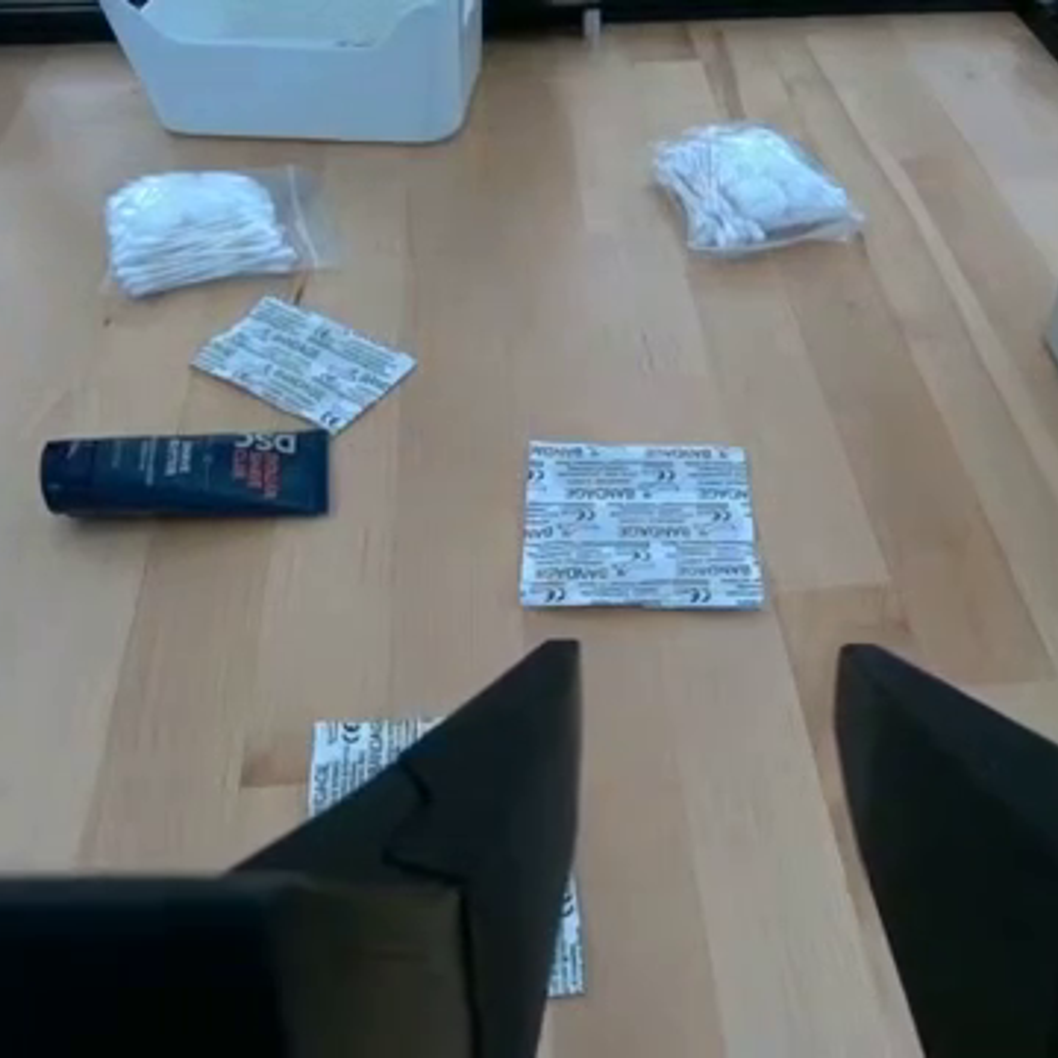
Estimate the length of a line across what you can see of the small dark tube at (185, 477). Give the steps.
Real size ≈ 3.2 cm
Edges: (184, 437), (186, 516)
Apparent size = √((186 − 184)² + (516 − 437)²) = 79 px
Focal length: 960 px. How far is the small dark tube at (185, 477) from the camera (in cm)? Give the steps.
Depth = focal length × real size / apparent size = 960 × 3.2 / 79 = 38.9 cm
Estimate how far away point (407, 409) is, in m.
0.416
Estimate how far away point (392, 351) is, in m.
0.438
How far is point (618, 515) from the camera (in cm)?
38.0
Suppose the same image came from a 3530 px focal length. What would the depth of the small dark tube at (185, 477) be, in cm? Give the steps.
Depth = focal length × real size / apparent size = 3530 × 3.2 / 79 = 143.0 cm
